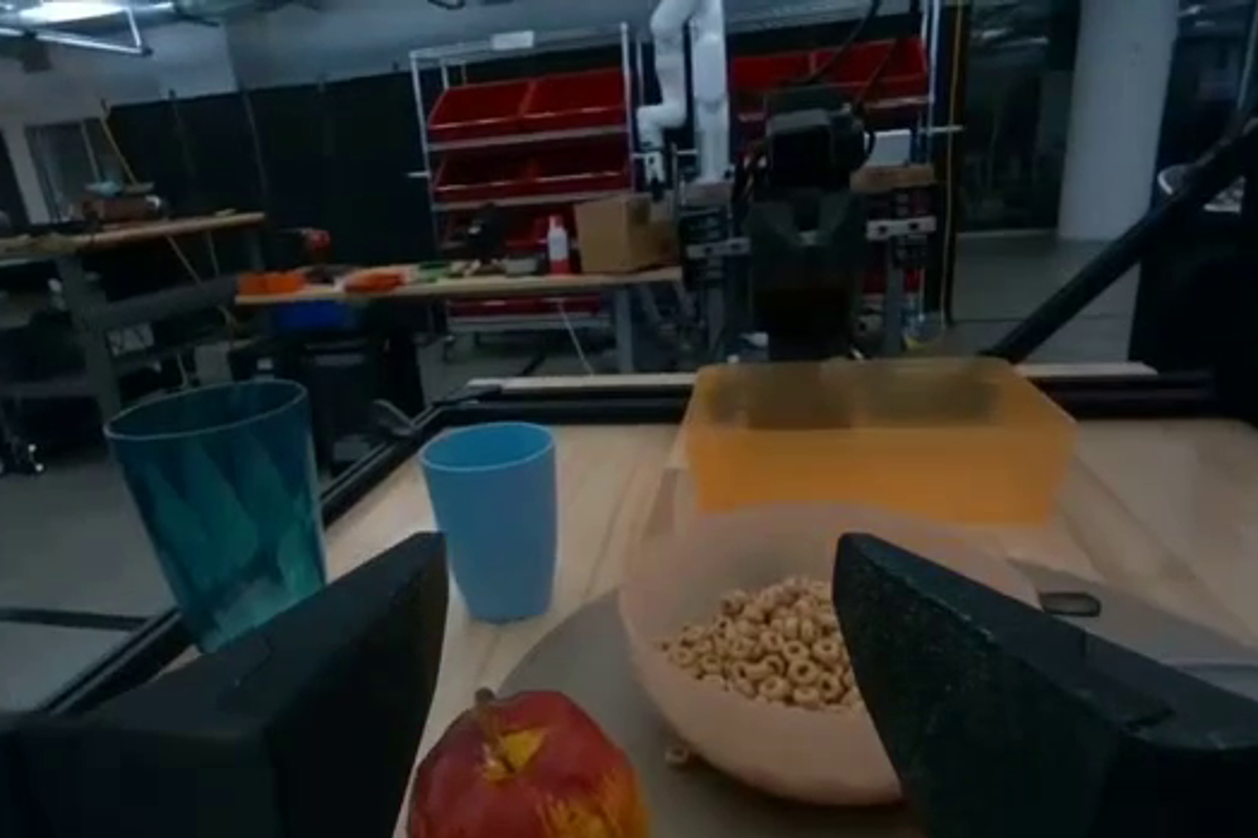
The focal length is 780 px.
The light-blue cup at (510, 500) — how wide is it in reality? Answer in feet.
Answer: 0.2
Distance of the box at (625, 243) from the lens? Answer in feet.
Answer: 9.3
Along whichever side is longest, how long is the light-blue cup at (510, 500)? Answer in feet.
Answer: 0.4
